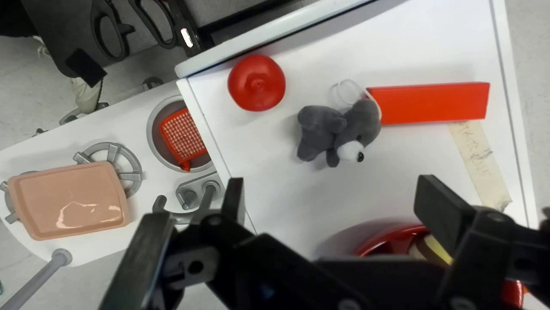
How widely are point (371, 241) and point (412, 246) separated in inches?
1.16

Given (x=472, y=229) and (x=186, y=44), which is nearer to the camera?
(x=472, y=229)

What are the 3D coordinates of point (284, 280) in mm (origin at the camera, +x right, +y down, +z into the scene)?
(3, 32, 80)

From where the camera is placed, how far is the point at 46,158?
64.3 cm

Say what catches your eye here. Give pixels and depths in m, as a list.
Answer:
- grey plush bear [322,131]: 0.236 m
- orange-red block [429,103]: 0.248 m
- red pepper [256,83]: 0.210 m

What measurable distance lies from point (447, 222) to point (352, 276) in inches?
2.75

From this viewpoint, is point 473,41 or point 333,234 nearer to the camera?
point 473,41

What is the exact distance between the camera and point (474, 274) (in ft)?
0.26

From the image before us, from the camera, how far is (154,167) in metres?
0.66

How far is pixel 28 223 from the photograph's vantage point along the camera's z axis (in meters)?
0.65

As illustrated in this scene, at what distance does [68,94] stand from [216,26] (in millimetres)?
872

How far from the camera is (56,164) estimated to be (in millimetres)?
645

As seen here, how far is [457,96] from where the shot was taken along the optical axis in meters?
0.25

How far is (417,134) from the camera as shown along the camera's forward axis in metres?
0.27

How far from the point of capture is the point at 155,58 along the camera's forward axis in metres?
0.99

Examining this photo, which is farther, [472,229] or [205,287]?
[205,287]

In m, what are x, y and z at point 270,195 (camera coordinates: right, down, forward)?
(-0.003, 0.036, 0.281)

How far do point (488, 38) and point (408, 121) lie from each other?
0.09 meters
